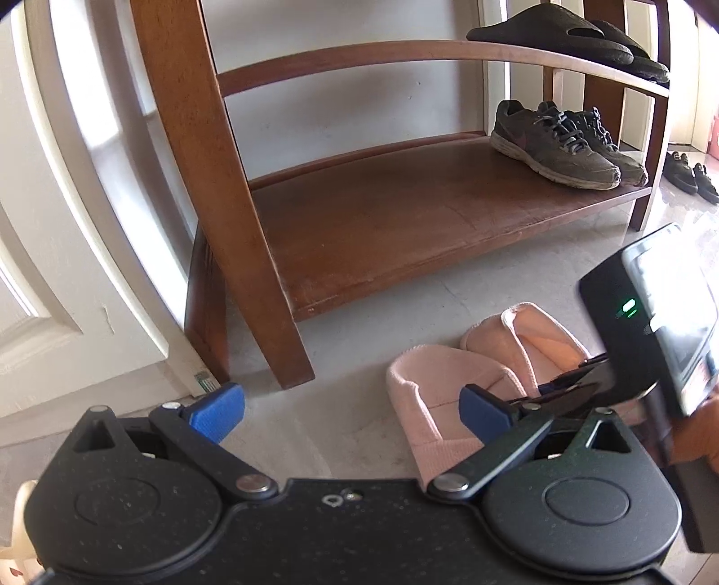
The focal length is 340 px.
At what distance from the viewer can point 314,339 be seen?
372 mm

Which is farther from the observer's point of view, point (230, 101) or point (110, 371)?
point (230, 101)

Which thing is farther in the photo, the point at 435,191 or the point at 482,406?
the point at 435,191

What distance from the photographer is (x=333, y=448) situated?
0.277 meters

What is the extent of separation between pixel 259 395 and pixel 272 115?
1.475 ft

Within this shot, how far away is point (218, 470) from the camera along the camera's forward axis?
61mm

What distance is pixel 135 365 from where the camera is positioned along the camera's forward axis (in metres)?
0.252

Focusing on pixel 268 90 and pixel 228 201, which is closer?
pixel 228 201

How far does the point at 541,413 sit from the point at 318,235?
0.297m

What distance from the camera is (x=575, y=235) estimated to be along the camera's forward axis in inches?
17.93

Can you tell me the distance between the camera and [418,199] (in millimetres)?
373

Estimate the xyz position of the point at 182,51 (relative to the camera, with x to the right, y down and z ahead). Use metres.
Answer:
(-0.093, -0.137, 0.121)

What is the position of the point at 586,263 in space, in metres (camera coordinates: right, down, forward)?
(0.339, -0.063, 0.404)

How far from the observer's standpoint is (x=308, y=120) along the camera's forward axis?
517mm

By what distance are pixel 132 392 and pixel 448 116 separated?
708mm

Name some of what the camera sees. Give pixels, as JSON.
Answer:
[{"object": "white door", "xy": [67, 224]}]

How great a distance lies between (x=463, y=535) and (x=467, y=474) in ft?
0.054

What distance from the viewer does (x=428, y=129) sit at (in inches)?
23.44
